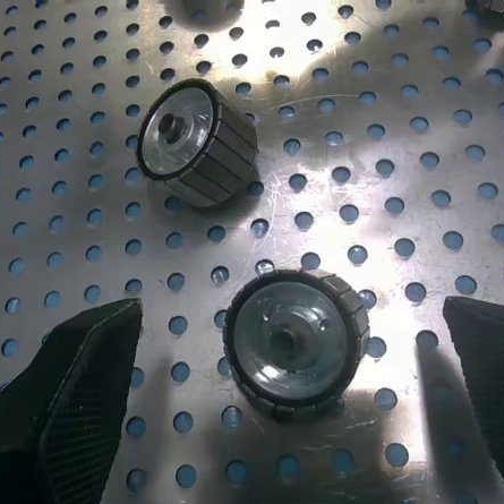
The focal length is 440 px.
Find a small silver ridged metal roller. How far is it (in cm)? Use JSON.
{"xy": [196, 144], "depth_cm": 13.1}
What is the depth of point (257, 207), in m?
0.151
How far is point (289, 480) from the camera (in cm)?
12.1
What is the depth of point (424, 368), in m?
0.125
